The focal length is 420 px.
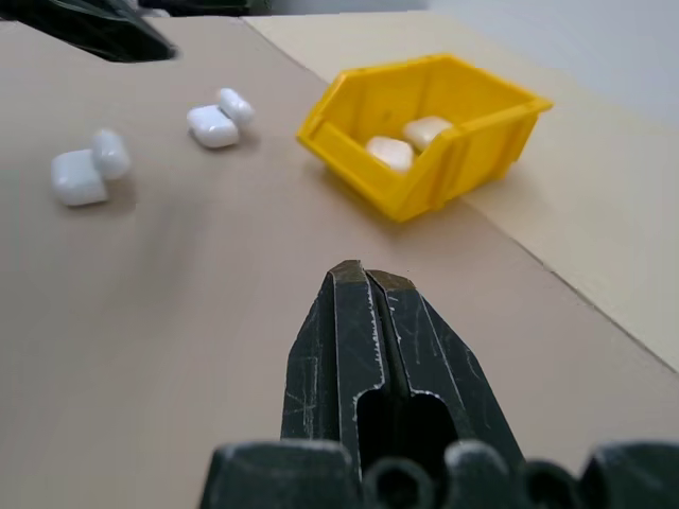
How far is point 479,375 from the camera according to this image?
62mm

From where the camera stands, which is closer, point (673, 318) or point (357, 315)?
point (357, 315)

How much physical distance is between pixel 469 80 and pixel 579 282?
7.83 inches

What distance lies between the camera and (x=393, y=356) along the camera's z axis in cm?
6.3

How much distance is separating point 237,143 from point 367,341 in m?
0.343

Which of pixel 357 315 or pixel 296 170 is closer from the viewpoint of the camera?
pixel 357 315

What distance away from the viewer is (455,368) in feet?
0.205

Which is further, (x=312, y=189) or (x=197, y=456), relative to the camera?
(x=312, y=189)

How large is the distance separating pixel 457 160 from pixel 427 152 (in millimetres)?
35

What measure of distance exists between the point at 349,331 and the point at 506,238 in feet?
0.929

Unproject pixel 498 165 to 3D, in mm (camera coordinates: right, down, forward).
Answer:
(145, -76, 368)

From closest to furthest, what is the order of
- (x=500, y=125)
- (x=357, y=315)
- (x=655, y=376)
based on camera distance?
(x=357, y=315), (x=655, y=376), (x=500, y=125)

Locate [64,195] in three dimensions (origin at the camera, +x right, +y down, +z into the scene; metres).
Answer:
(-0.179, -0.038, 0.278)

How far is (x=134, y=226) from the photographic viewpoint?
284mm

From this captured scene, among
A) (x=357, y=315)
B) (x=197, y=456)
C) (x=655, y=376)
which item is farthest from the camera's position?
(x=655, y=376)

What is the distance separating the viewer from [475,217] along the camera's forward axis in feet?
1.084

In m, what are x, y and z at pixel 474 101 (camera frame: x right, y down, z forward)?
(0.126, -0.135, 0.371)

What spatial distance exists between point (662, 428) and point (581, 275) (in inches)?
4.34

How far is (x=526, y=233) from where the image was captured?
1.054 ft

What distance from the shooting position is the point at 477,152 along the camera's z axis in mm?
325

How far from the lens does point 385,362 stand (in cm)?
6.2

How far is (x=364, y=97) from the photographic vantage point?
35.9 cm

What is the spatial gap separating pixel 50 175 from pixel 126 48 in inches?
6.94
